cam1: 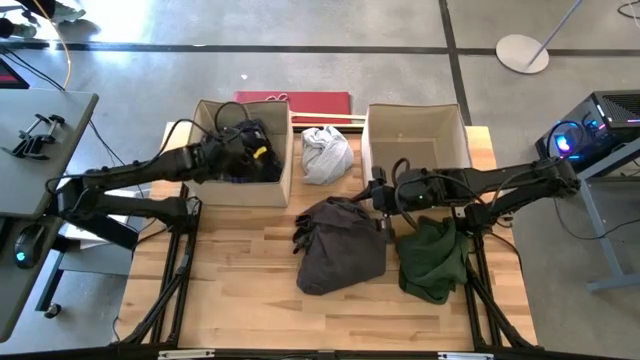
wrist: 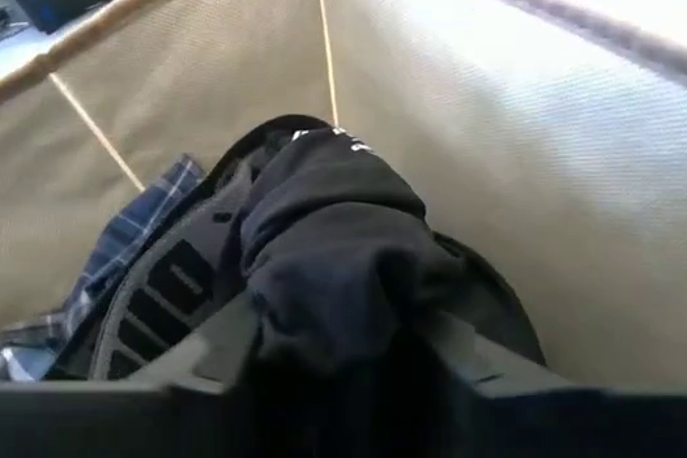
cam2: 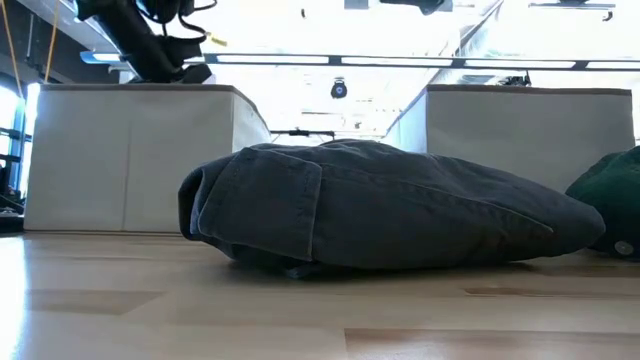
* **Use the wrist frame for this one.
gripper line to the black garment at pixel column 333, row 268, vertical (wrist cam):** Up: 2.2 centimeters
